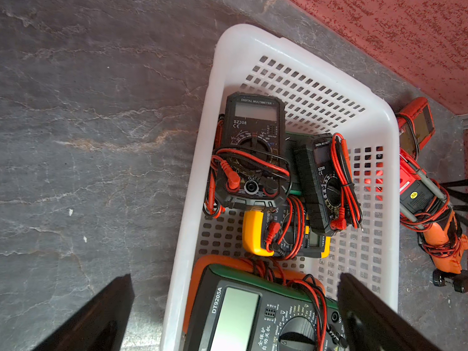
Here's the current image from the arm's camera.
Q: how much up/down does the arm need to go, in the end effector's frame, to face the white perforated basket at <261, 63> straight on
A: Relative to where the jaws point in the wrist view, the white perforated basket at <261, 63> is 7.6 centimetres up.
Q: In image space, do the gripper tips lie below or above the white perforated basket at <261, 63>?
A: In the picture, the gripper tips are below the white perforated basket at <261, 63>.
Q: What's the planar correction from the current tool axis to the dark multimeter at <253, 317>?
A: The sideways and vertical offset from the gripper's axis to the dark multimeter at <253, 317> is 1.8 centimetres right and 11.4 centimetres down.
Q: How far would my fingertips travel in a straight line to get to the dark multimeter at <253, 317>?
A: From the fingertips, the distance to the dark multimeter at <253, 317> comes to 12.6 centimetres.
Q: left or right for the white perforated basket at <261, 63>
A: Relative to the gripper, the white perforated basket at <261, 63> is on the right.
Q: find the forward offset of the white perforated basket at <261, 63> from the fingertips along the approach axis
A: Counting only the direction the gripper points, the white perforated basket at <261, 63> is ahead of the jaw tips by 17.9 centimetres.
